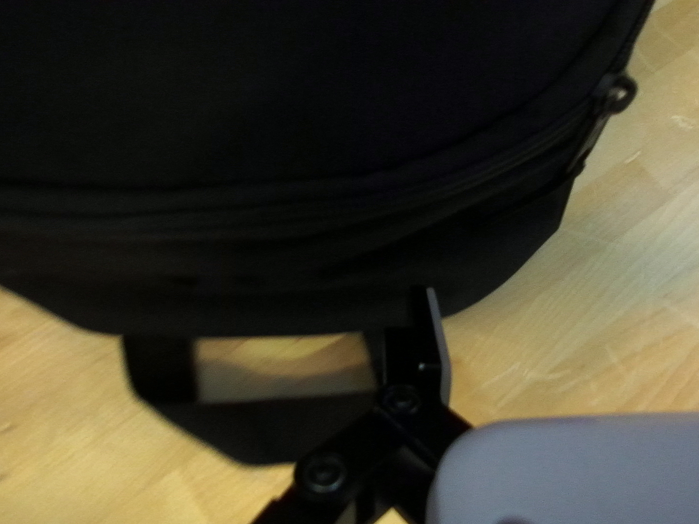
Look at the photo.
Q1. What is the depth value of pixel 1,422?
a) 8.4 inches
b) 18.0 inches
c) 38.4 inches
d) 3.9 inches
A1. a

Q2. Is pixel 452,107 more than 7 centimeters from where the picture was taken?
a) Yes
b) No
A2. a

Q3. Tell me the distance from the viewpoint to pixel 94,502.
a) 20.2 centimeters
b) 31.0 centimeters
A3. a

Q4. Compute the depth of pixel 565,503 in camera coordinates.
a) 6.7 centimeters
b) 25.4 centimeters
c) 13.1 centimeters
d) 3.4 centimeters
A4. a

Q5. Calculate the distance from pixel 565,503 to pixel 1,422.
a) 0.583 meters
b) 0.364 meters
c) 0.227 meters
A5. c

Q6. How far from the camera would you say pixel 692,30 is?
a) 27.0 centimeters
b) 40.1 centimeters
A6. a

